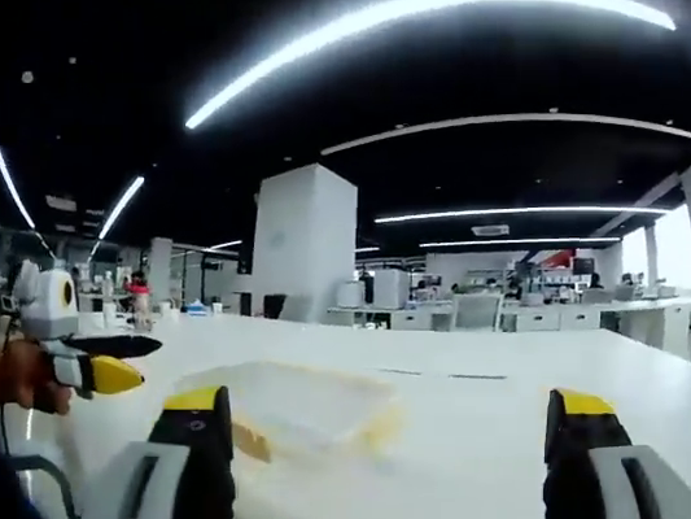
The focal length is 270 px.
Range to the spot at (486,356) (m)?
Approximately 0.59 m.

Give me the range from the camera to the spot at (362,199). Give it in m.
Approximately 4.72 m.

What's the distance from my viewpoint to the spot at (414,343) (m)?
Approximately 0.84 m.

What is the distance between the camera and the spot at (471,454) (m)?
Approximately 0.20 m.

